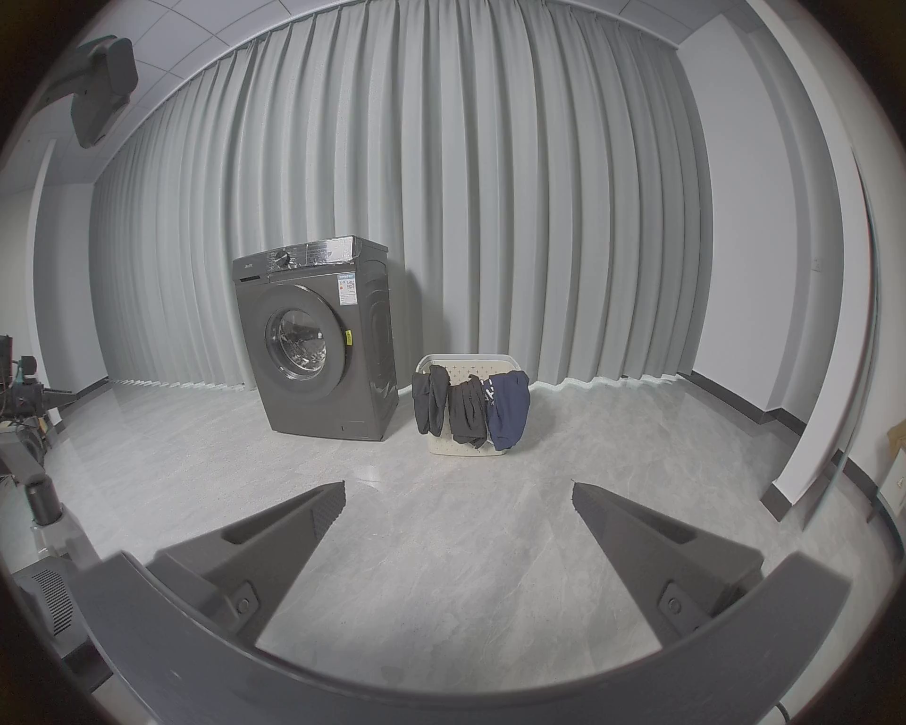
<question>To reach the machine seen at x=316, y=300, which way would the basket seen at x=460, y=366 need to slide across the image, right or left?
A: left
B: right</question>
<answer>A: left</answer>
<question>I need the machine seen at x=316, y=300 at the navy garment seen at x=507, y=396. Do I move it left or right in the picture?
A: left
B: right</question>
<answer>B: right</answer>
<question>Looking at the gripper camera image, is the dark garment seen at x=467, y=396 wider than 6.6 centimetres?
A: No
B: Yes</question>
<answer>B: Yes</answer>
